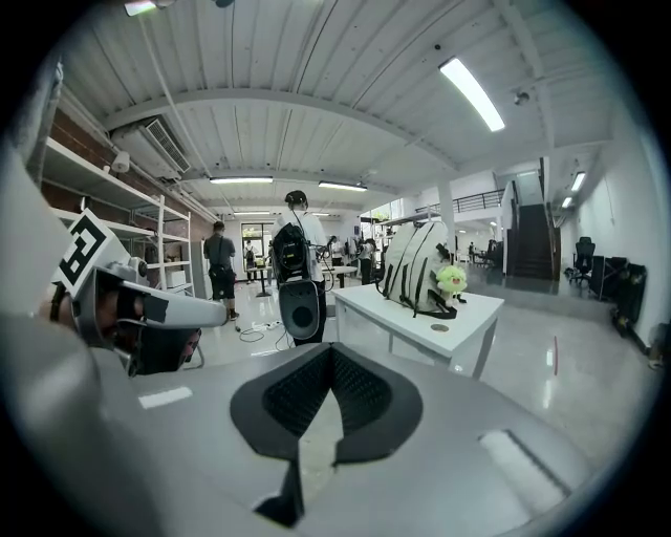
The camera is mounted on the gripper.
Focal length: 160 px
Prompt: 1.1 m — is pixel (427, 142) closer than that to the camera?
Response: no

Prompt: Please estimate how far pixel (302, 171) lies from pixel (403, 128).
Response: Straight line: 2.16 m.

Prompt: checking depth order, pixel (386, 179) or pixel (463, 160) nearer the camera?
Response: The nearer one is pixel (463, 160).

